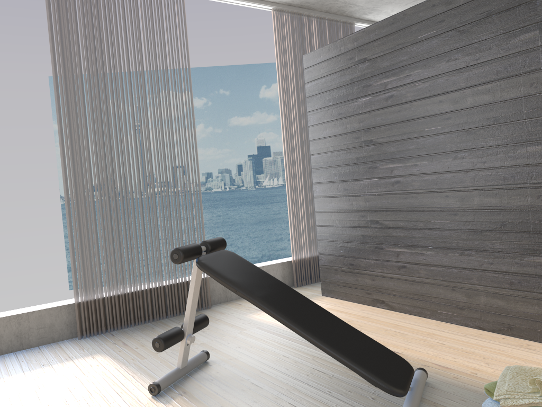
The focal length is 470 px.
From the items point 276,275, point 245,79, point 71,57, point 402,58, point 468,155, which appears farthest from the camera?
point 245,79

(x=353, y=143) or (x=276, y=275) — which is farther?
(x=276, y=275)

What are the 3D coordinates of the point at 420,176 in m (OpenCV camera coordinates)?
(1.03, -0.18, 3.23)

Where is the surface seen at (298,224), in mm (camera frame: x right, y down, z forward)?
(276, 208, 4663)

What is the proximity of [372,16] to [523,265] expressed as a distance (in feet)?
11.2

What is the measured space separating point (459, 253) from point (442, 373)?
93 cm

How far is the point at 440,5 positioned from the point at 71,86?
8.65ft

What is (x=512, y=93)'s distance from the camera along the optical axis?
2670 millimetres

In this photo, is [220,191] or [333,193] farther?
[220,191]

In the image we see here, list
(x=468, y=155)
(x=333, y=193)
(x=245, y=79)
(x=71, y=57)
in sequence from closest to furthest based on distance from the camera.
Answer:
1. (x=468, y=155)
2. (x=71, y=57)
3. (x=333, y=193)
4. (x=245, y=79)

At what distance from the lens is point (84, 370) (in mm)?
2828

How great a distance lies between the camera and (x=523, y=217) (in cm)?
268

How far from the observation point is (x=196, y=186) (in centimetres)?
404

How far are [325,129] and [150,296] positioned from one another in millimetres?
2002

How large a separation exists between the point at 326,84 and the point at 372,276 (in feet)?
5.32

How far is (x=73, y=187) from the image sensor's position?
137 inches

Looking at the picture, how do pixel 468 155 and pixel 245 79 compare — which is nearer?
pixel 468 155

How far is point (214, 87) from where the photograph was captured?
32.9 metres

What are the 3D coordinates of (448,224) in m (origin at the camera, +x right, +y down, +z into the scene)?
(1.17, 0.14, 3.09)

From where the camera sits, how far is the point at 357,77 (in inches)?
143

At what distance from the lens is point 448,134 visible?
303cm

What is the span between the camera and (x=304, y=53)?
4750mm

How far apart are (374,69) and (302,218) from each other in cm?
173
